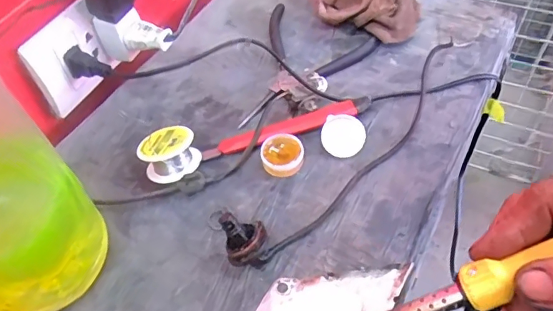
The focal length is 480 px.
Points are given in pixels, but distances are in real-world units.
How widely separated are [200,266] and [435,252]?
2.359 ft

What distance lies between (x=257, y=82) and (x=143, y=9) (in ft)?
0.515

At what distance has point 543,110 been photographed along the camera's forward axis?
3.044ft

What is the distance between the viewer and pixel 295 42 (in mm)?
471

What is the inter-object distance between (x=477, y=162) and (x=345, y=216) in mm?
853

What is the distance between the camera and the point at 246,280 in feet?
1.080

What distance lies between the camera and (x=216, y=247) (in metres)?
0.347

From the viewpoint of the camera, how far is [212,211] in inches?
14.24

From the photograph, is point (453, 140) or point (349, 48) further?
point (349, 48)

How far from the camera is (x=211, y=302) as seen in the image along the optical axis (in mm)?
322

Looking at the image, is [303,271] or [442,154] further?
[442,154]

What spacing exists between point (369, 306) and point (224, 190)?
13.9 cm

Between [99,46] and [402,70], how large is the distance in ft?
0.897

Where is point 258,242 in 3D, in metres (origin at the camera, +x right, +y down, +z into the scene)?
(-0.012, 0.058, 0.321)

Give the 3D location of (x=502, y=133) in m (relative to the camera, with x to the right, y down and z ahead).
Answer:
(0.476, -0.045, 1.020)

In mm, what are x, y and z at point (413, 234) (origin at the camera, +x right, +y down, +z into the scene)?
(95, 55, 334)

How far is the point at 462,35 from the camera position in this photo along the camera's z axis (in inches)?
18.02

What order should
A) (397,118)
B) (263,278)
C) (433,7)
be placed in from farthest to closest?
(433,7) > (397,118) > (263,278)

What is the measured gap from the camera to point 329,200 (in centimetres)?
35.8

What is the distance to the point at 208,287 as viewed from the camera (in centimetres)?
32.9

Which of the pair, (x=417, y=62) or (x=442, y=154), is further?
(x=417, y=62)

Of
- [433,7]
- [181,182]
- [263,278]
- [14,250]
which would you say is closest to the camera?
[14,250]

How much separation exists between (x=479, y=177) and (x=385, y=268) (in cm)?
90.8
